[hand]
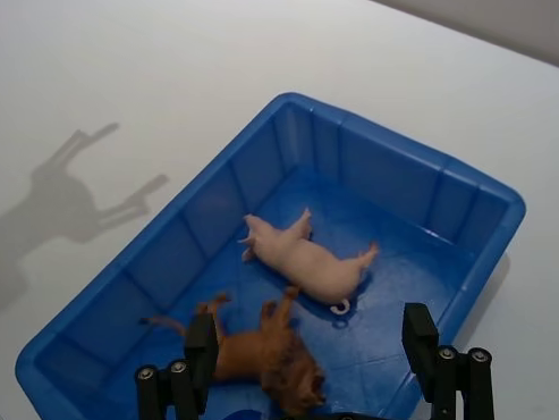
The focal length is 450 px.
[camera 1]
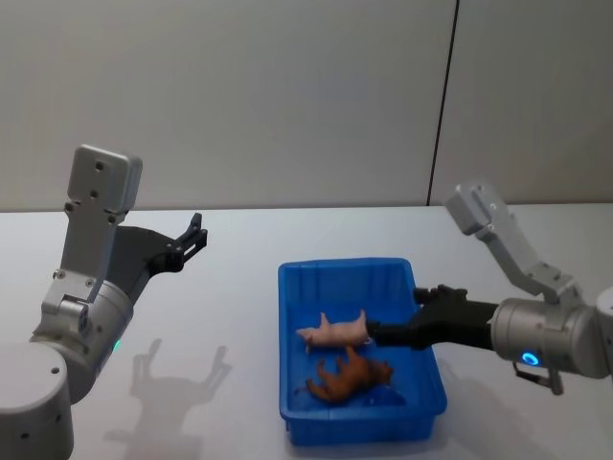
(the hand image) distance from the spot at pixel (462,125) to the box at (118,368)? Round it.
About 0.33m
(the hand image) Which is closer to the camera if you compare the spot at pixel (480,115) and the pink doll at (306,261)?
The pink doll at (306,261)
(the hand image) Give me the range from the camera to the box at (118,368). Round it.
About 0.29m
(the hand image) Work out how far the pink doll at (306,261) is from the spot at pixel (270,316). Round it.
About 0.04m
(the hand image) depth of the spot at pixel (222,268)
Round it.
About 0.32m
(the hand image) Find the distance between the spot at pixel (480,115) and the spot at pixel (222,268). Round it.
About 0.25m
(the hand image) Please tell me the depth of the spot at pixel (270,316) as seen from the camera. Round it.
About 0.29m
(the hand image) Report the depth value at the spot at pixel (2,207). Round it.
About 0.38m
